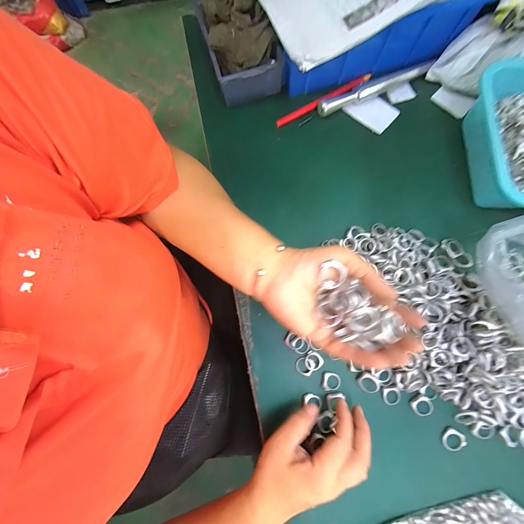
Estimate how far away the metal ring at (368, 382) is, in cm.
28.8
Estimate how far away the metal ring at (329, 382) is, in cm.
29.4
